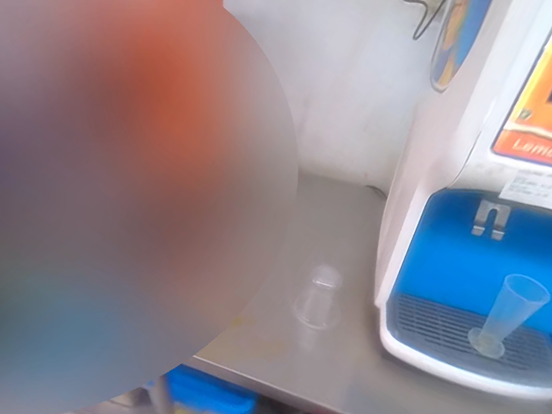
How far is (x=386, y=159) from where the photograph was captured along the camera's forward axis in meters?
1.068

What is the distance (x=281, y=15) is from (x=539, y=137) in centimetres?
78.8

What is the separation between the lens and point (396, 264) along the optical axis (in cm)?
55.3

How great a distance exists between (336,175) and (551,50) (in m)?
0.802

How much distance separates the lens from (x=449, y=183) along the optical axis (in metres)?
0.406

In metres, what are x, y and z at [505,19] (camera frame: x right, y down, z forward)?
(0.199, -0.162, 0.317)

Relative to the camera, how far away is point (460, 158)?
1.246 ft

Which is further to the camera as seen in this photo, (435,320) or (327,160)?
(327,160)

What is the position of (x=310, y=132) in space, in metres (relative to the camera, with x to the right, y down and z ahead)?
(0.105, -0.228, 1.079)

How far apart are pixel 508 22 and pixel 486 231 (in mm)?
262

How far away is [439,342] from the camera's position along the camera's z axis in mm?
544

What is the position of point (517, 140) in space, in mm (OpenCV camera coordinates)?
(234, -64, 349)

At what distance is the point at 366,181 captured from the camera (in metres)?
1.105

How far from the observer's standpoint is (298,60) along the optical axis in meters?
1.006

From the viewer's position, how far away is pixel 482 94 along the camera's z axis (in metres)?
0.345

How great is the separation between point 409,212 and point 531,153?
17.8 centimetres

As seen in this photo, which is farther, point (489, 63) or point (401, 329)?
point (401, 329)

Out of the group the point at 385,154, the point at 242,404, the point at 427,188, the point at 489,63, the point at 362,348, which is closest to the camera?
the point at 489,63

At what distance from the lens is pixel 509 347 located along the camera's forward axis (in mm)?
542

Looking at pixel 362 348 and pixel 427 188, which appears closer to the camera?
pixel 427 188

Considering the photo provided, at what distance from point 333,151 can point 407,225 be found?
1.954 feet

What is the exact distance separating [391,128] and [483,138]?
0.699m

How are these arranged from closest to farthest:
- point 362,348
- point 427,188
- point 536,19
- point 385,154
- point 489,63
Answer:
point 536,19
point 489,63
point 427,188
point 362,348
point 385,154
